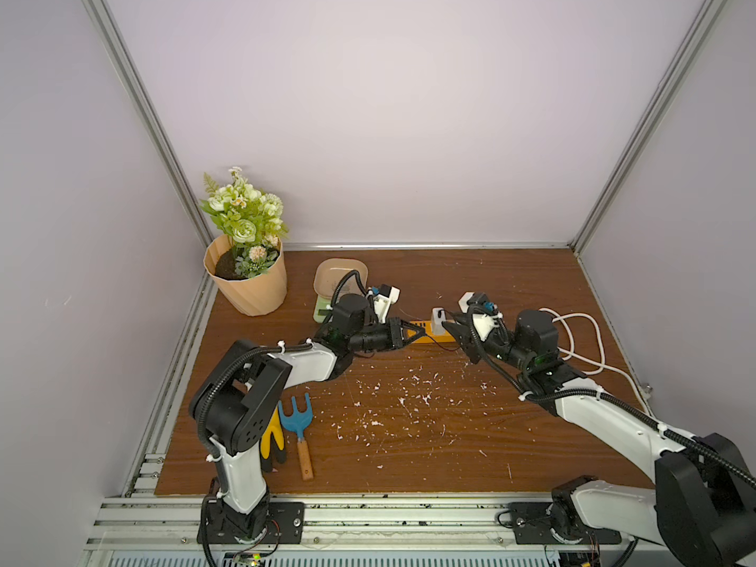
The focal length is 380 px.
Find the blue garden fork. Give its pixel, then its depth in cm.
(296, 419), 87.0 cm
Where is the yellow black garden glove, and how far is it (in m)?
(275, 432), 0.847 m
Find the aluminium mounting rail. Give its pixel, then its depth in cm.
(438, 520), 76.3 cm
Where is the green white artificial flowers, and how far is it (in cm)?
(251, 221), 92.0 cm
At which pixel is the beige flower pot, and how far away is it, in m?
(252, 275), 0.921 m
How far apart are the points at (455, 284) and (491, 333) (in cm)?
42.5
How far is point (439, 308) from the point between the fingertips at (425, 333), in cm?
11.9
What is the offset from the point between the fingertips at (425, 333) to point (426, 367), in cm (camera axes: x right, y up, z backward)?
1.6, -10.0, -9.9
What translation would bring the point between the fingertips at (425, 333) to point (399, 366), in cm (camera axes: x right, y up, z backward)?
-5.0, -9.7, -10.6
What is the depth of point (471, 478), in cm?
80.2
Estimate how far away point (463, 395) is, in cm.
92.1
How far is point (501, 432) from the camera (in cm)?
86.6
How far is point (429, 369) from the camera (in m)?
0.965
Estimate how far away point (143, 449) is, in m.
0.896
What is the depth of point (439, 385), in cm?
93.5
